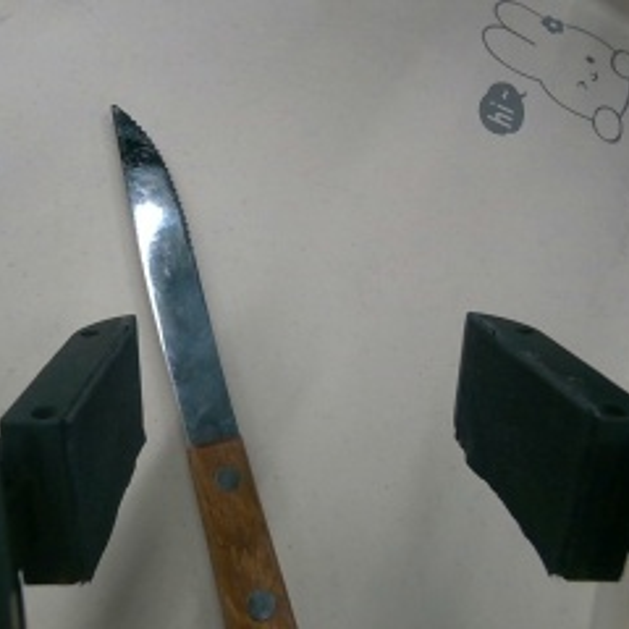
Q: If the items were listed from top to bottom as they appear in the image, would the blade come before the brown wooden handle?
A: Yes.
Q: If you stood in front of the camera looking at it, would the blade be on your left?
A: No.
